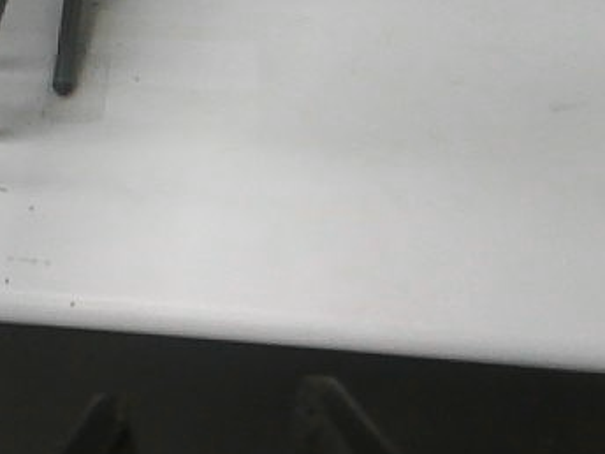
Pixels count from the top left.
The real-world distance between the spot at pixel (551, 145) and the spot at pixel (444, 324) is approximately 10.6 centimetres.
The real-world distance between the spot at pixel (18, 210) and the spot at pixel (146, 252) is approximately 6.5 centimetres.
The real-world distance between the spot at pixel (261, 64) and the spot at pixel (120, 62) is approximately 7.1 centimetres.
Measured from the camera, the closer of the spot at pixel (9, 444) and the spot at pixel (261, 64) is the spot at pixel (261, 64).
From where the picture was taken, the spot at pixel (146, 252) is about 38.8 centimetres away.
